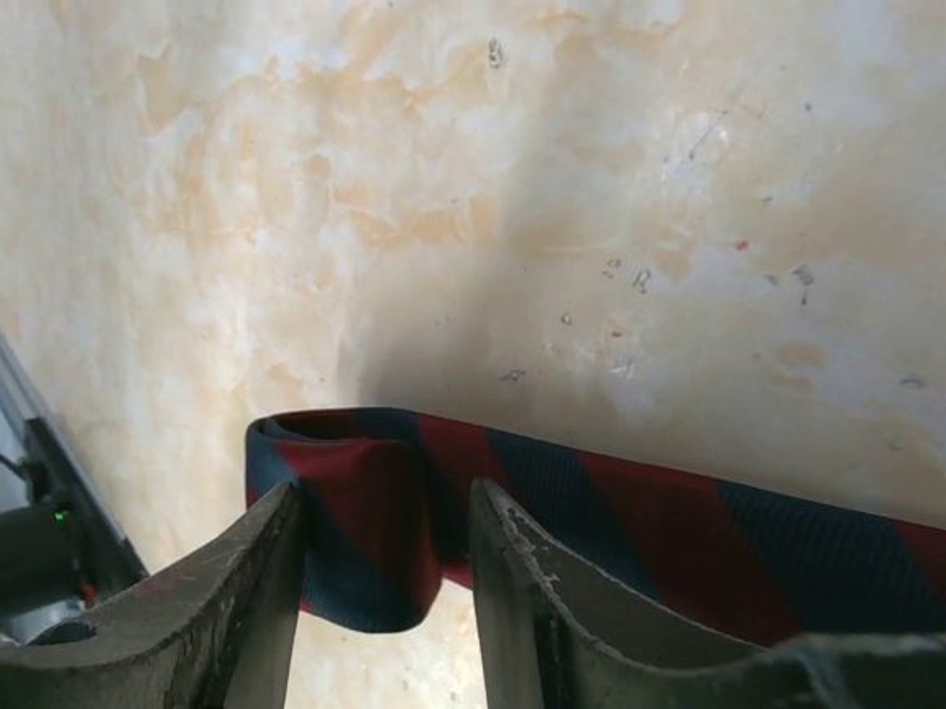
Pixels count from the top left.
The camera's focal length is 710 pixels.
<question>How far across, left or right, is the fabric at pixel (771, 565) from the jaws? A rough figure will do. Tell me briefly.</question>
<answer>For the fabric: 6 centimeters to the right.</answer>
